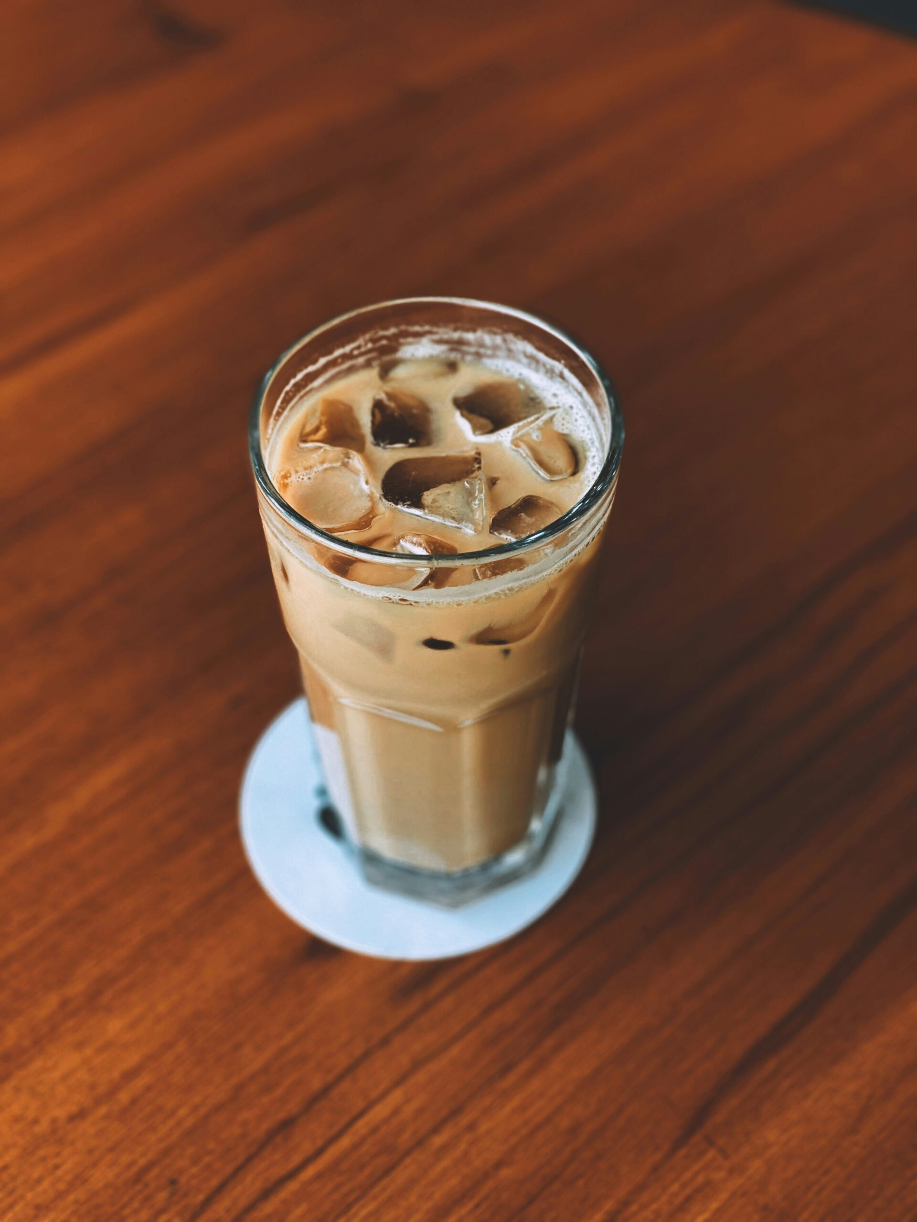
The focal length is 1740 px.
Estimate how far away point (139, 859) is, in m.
0.482
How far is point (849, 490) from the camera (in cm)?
57.5
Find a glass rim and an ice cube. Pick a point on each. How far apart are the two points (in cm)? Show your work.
Glass rim: pixel (457, 556), depth ≈ 37.9 cm
Ice cube: pixel (440, 489), depth ≈ 41.5 cm
Offset across the image ≈ 1.8 cm
Depth offset = 41.5 - 37.9 = 3.6 cm
Total distance = √(offset across the image² + depth offset²) = √(1.8² + 3.6²) = 4.0 cm
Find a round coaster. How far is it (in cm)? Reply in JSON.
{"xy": [337, 874], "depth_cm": 49.1}
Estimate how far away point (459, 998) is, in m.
0.462
